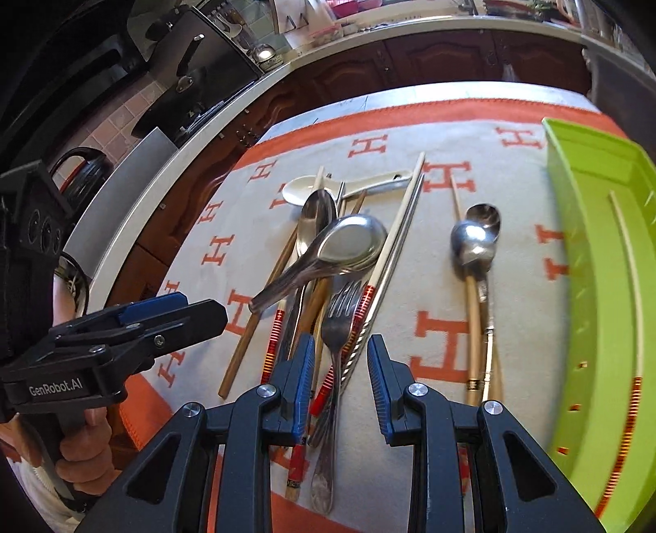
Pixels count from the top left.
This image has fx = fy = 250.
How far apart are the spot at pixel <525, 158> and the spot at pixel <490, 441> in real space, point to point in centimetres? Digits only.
23.8
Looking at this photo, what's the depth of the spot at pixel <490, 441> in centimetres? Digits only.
5.1
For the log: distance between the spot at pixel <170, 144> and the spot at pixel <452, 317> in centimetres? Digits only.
63.9
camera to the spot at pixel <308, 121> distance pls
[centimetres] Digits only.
40.6
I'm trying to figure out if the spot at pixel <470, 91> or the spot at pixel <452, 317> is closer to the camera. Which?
spot at pixel <452, 317>
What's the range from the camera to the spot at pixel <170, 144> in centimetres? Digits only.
42.2
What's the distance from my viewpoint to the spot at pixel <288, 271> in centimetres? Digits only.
17.6
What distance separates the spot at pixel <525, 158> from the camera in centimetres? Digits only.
16.6
